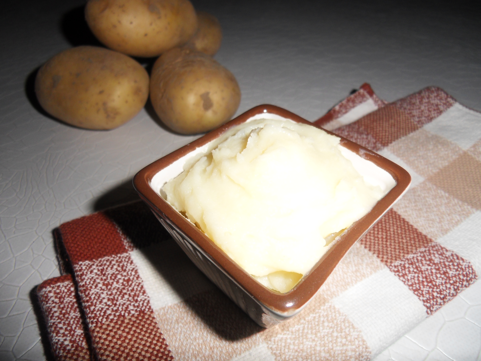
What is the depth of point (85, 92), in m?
0.236
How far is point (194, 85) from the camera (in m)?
0.237
